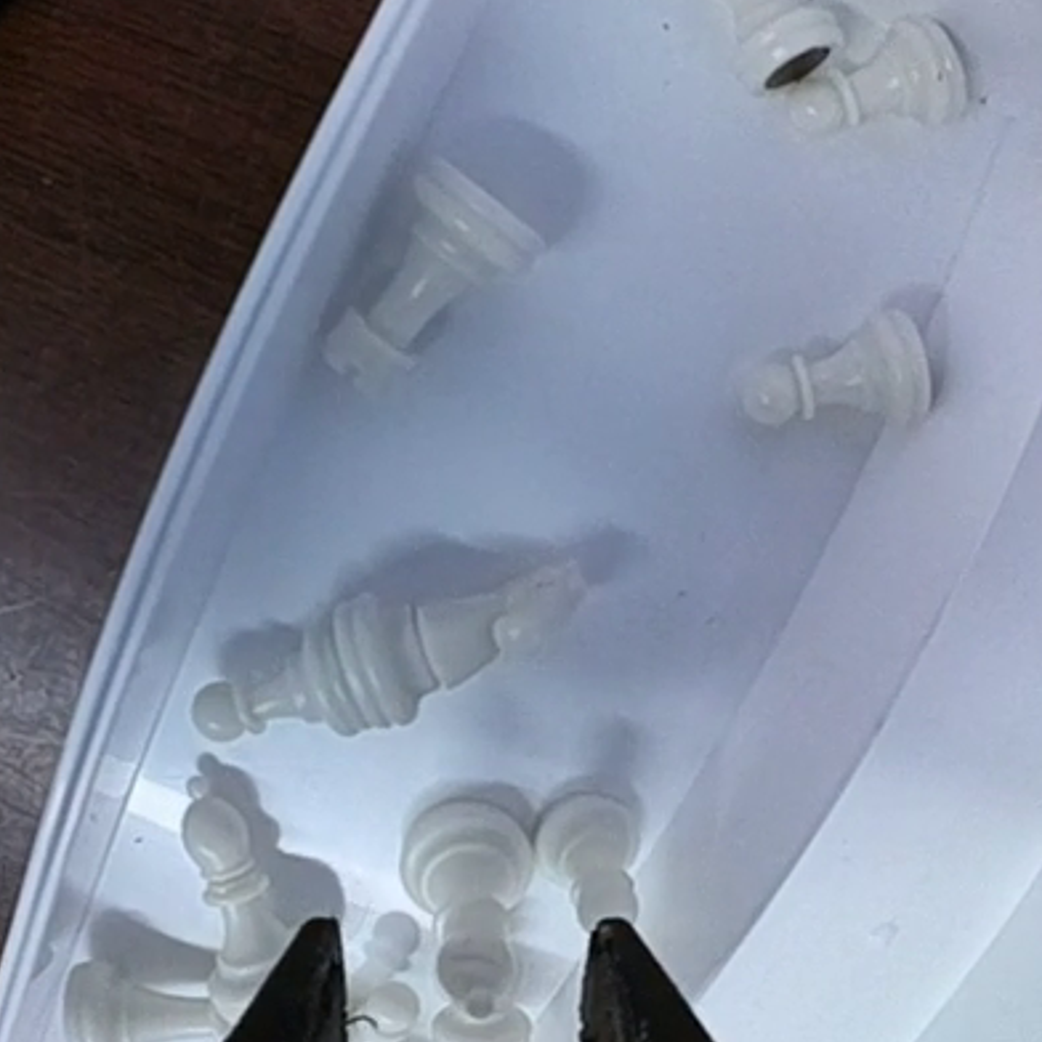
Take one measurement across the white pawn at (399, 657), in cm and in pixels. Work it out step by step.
Real size ≈ 5.2 cm
Edge pixels: (196, 695), (560, 627)
Size in pixels = √((560 - 196)² + (695 - 627)²) = 370 px
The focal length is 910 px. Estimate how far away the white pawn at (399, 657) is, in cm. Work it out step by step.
Distance = focal length × real size / size in pixels = 910 × 5.2 / 370 = 12.8 cm
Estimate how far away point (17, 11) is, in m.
0.11
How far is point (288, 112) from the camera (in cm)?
11.5
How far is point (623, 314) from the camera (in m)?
0.12
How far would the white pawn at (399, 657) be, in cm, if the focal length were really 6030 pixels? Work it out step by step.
Distance = focal length × real size / size in pixels = 6030 × 5.2 / 370 = 84.7 cm
